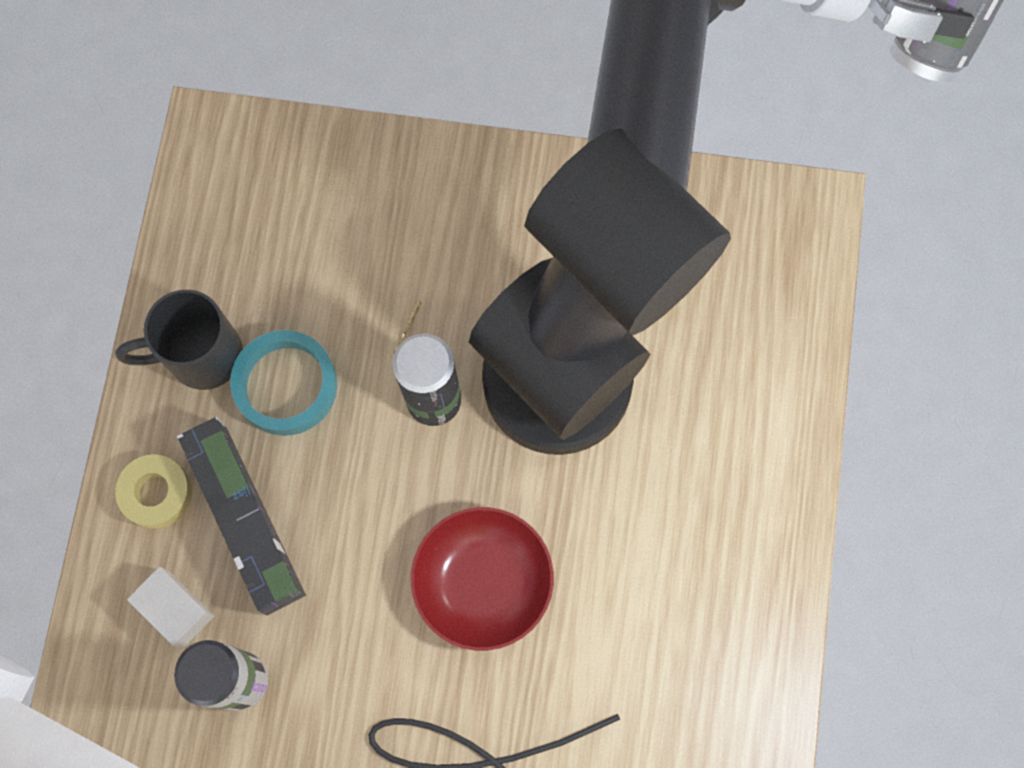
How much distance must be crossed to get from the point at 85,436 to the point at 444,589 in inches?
48.06

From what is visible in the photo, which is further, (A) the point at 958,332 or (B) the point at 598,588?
(A) the point at 958,332

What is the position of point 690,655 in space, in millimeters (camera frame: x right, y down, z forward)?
(162, 246, 1237)

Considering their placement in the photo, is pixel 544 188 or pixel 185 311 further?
pixel 185 311

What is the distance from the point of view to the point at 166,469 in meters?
1.271

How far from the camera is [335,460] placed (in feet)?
4.233

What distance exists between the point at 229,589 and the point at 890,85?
5.415ft

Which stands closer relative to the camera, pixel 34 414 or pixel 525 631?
pixel 525 631

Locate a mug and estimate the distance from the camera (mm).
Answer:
(187,339), 1320 mm

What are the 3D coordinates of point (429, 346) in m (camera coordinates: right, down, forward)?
(-0.071, -0.032, 1.178)

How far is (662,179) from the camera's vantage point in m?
1.022

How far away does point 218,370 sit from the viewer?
1.274 meters

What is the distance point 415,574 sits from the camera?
48.42 inches

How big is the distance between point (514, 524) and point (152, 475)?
34.4 cm

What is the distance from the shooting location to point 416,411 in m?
1.248

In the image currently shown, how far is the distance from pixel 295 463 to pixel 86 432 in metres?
1.113

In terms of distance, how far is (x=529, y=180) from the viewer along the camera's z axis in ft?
4.464

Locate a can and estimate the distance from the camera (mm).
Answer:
(220,676), 1108 mm

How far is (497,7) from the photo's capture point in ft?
8.116
